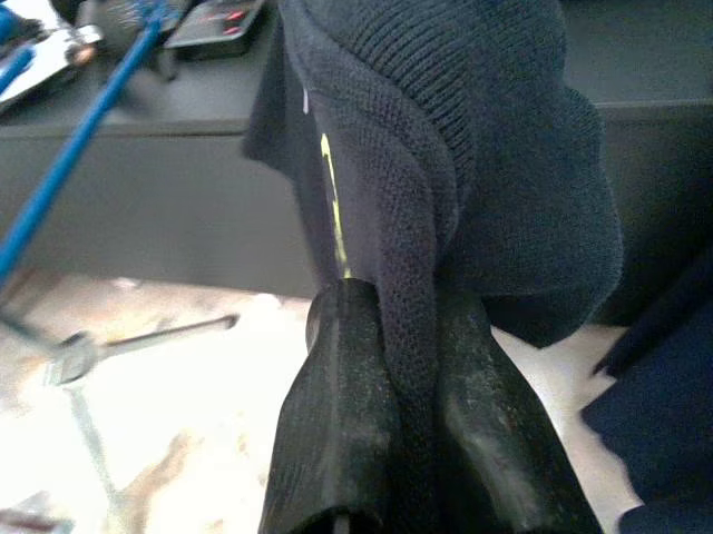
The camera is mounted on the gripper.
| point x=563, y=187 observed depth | 10.0cm |
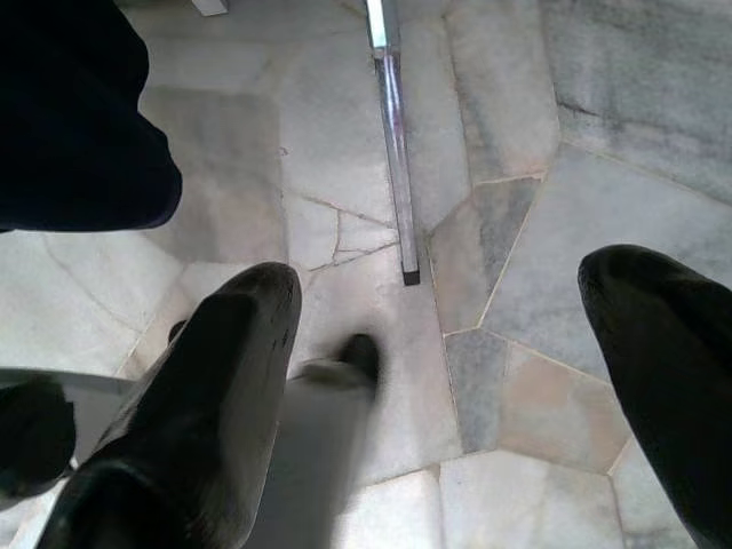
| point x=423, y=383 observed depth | 65.8cm |
